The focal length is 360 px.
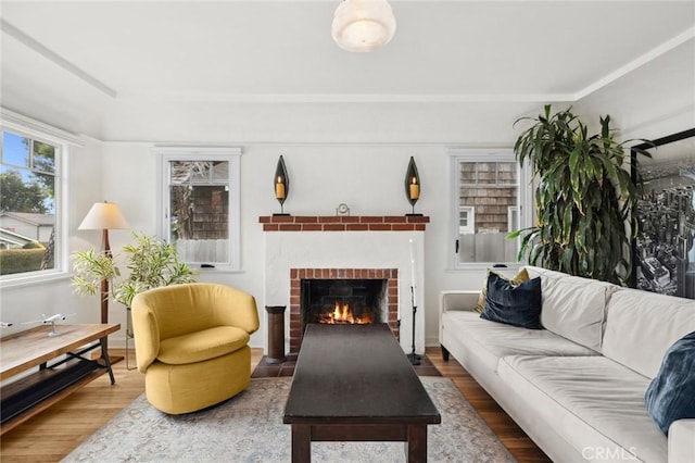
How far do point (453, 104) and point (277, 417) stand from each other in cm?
318

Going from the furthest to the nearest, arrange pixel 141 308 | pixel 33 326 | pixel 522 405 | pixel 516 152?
pixel 516 152 > pixel 33 326 > pixel 141 308 > pixel 522 405

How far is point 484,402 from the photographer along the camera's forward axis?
255 cm

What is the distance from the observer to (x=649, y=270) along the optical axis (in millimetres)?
2865

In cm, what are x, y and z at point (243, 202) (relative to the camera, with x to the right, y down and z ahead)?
(-112, -31, 386)

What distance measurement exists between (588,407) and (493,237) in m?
2.63

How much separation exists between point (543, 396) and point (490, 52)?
2.25 meters

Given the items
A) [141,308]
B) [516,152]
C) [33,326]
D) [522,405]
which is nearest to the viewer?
[522,405]

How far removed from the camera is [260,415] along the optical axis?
93.0 inches

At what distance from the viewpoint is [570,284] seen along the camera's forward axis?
2650 millimetres

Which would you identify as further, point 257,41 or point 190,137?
point 190,137

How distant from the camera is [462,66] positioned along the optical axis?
9.12ft

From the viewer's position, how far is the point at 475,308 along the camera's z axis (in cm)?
333

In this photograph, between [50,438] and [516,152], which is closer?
[50,438]

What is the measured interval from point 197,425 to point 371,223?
7.37ft

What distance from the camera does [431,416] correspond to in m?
1.45

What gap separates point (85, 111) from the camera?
3.47 meters

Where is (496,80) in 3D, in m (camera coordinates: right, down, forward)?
(1.27, -1.28, 3.03)

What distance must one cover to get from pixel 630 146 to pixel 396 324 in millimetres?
2641

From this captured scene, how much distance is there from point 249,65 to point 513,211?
10.0ft

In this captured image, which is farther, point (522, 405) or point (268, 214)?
point (268, 214)

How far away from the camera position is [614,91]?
10.1ft

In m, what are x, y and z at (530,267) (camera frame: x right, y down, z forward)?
(1.68, 0.33, 3.27)
